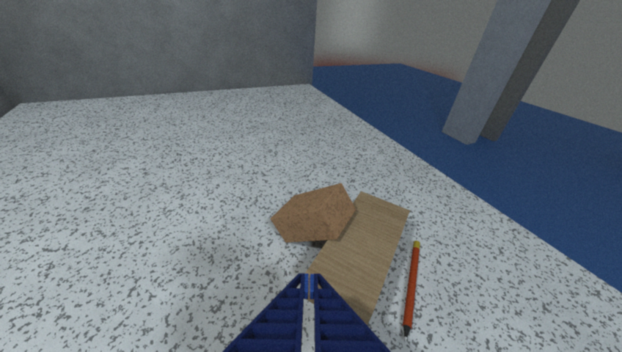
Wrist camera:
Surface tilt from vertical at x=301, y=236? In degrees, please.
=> 0
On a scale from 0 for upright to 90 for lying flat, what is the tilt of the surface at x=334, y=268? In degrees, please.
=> 90
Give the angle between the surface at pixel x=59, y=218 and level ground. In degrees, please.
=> 0
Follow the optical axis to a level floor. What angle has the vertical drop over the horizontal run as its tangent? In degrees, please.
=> 36
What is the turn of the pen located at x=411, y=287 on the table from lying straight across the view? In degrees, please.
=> 65
